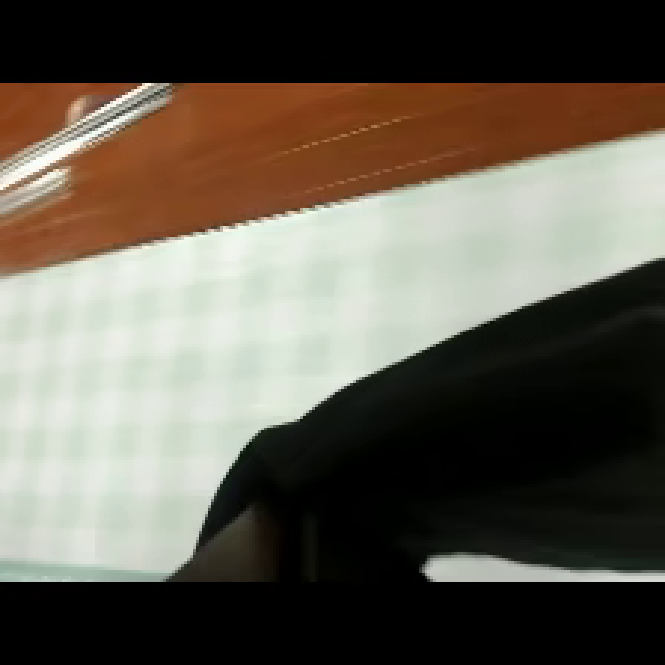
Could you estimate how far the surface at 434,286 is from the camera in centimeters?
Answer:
60.7 centimetres.
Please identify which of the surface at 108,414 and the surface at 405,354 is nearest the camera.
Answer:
The surface at 405,354.
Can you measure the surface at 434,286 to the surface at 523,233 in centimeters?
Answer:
8.6 centimetres.
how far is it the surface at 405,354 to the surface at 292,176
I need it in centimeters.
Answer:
23.9 centimetres.
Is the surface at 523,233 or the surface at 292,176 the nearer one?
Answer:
The surface at 523,233.
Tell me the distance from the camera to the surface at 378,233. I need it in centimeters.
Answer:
64.9 centimetres.
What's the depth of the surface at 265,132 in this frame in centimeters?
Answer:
72.4 centimetres.
